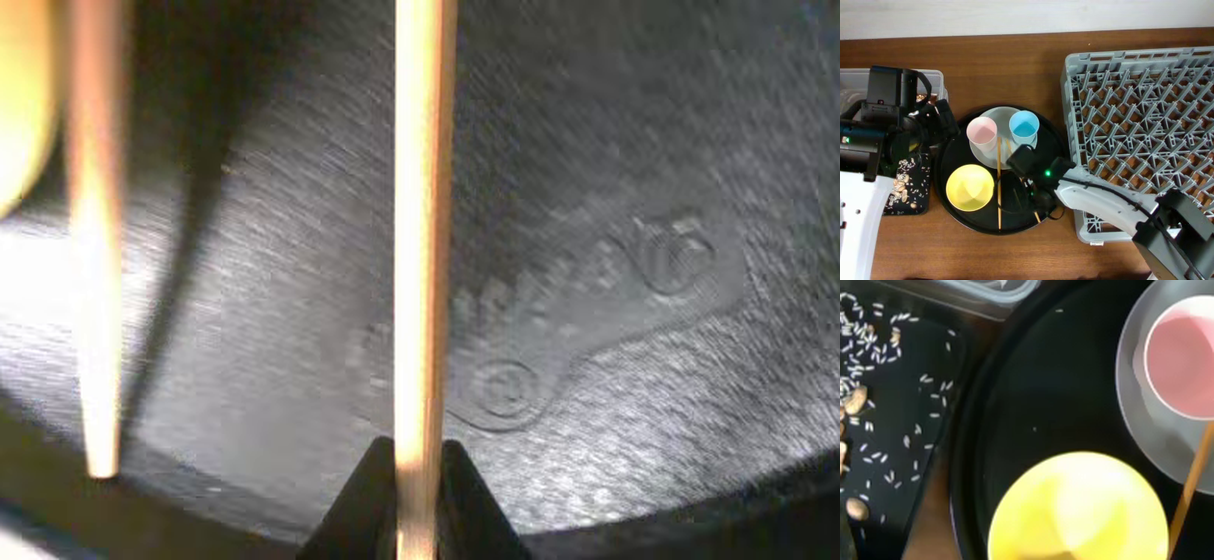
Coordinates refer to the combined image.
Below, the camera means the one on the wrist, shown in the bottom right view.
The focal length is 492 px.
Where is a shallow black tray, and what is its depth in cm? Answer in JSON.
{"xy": [913, 494], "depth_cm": 35.0}
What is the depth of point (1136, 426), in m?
0.372
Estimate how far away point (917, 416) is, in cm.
35.3
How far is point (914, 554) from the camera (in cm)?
35.1
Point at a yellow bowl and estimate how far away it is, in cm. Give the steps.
Position in the image: (1074, 538)
Opposite edges: (988, 540), (1167, 540)
Span in the image = 1167 - 988 = 179 px
Real span ≈ 12.1 cm
Distance from the camera = focal length × real span / span in the image = 492 × 12.1 / 179 = 33.3 cm
